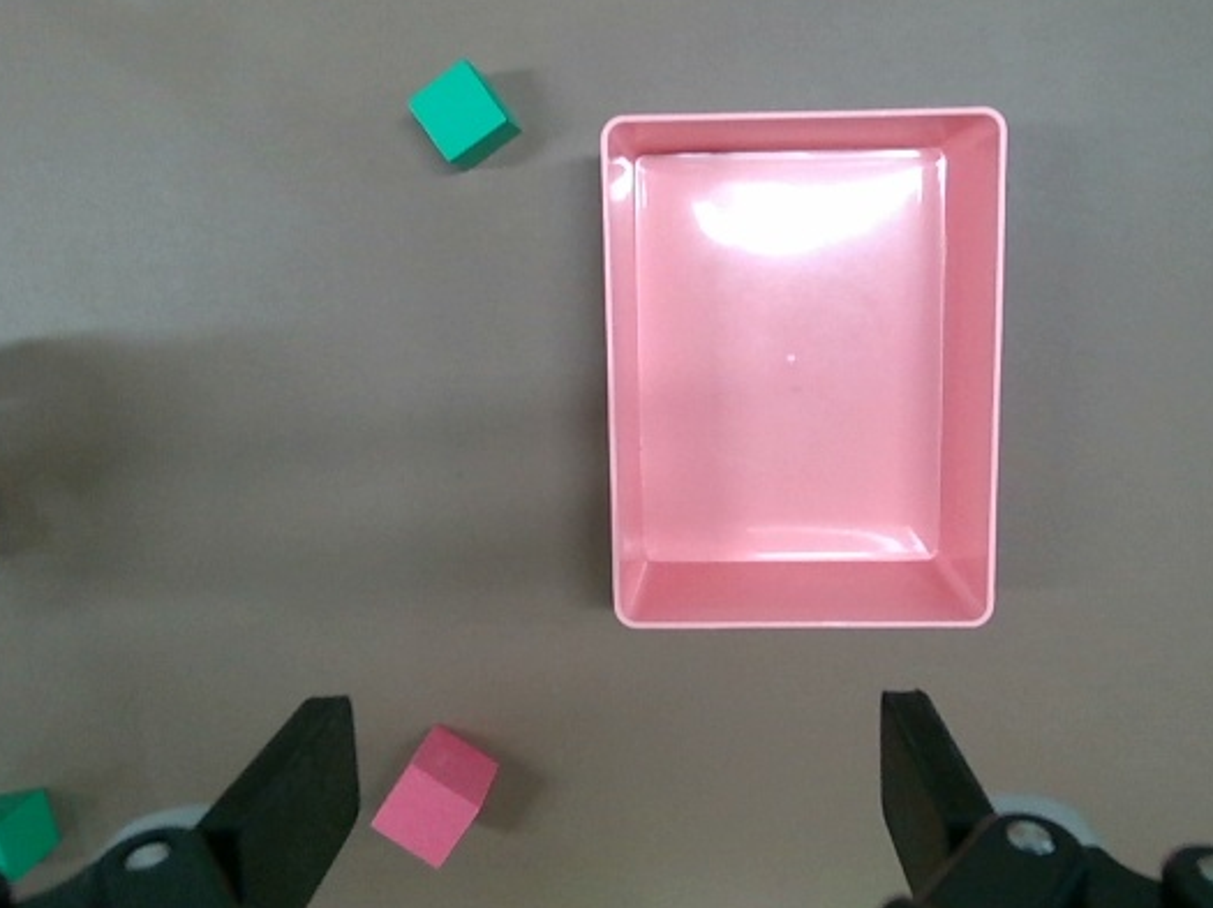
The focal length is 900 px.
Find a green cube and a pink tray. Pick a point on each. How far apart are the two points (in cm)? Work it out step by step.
Green cube: at (458, 109), depth ≈ 59.2 cm
Pink tray: at (802, 262), depth ≈ 64.0 cm
Gap across the image ≈ 25.3 cm
Depth gap = 64.0 − 59.2 = 4.8 cm
Straight-line distance = √(gap across the image² + depth gap²) = √(25.3² + 4.8²) = 25.8 cm
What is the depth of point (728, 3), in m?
0.62
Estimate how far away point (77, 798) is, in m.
0.73
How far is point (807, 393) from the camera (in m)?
0.65
